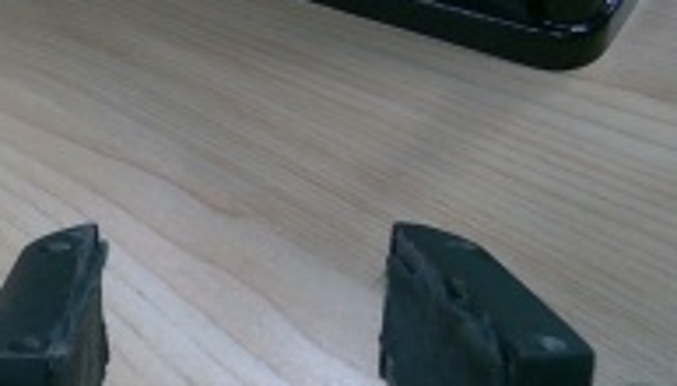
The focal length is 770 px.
- Tell me: the surface at 647,26 or the surface at 598,205, which is nearer the camera?
- the surface at 598,205
- What's the distance to the surface at 289,289 from the camera position?
- 196 mm
- Camera-wise, the surface at 50,145 or the surface at 159,264, which is closer?
- the surface at 159,264
- The surface at 159,264 is how far from the surface at 289,289?
- 38 mm
- distance the surface at 622,145 and the surface at 50,145
- 164 mm
